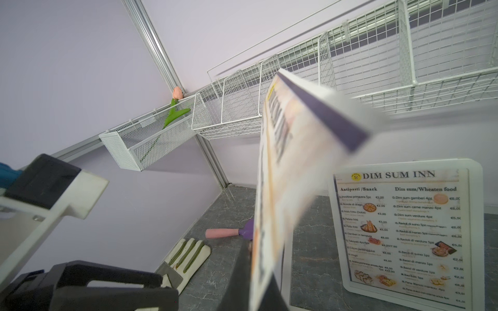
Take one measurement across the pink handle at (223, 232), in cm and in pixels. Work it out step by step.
Actual span ≈ 10.2 cm
Opposite edges: (205, 233), (238, 232)
Span in pixels = √((238 - 205)² + (233 - 232)²) = 33 px
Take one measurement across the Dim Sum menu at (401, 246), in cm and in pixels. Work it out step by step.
Actual span ≈ 18.5 cm
Opposite edges: (401, 171), (401, 292)
Span in pixels = 292 - 171 = 121 px
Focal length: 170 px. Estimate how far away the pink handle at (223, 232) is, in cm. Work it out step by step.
Depth = focal length · actual span / span in pixels = 170 · 10.2 / 33 = 52.5 cm
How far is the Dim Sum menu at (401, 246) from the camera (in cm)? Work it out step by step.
Depth = focal length · actual span / span in pixels = 170 · 18.5 / 121 = 26.0 cm
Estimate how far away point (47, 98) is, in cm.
41.7
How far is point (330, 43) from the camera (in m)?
0.359
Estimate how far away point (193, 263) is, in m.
0.488
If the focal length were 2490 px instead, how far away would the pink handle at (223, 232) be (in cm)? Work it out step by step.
Depth = focal length · actual span / span in pixels = 2490 · 10.2 / 33 = 769.6 cm
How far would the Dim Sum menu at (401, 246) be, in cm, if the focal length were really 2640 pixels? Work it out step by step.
Depth = focal length · actual span / span in pixels = 2640 · 18.5 / 121 = 403.6 cm
